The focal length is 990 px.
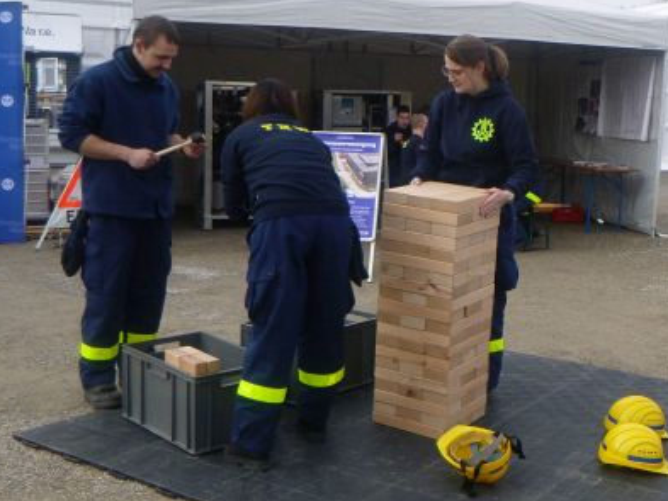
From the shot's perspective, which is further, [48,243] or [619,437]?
[48,243]

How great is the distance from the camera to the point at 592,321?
7.25 meters

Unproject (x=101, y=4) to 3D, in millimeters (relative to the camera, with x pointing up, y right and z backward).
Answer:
(6066, -5674, -25008)

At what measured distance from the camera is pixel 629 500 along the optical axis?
392cm

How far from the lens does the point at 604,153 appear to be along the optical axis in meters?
12.8

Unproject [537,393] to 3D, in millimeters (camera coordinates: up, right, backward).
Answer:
(-778, 1110, -5332)

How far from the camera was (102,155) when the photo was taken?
4800 millimetres

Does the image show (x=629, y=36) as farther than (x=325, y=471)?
Yes

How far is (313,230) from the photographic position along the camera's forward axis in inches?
167

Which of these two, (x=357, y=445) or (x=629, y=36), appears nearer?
(x=357, y=445)

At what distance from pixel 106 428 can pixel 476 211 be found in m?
2.01

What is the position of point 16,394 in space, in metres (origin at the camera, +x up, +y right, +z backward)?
(-0.76, -1.66, -5.45)

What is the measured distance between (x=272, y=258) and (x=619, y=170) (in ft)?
27.9

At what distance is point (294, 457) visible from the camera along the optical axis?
14.4 feet

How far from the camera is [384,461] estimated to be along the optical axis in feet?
14.2

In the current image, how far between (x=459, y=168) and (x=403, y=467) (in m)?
1.63

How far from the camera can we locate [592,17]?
10465mm

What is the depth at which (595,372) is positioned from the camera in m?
5.71

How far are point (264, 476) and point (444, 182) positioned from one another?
181cm

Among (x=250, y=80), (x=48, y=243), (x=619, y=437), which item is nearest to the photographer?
(x=619, y=437)

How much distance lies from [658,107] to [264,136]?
26.7 ft

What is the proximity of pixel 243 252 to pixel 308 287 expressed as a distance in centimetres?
596

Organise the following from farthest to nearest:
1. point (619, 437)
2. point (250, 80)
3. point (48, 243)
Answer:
1. point (250, 80)
2. point (48, 243)
3. point (619, 437)
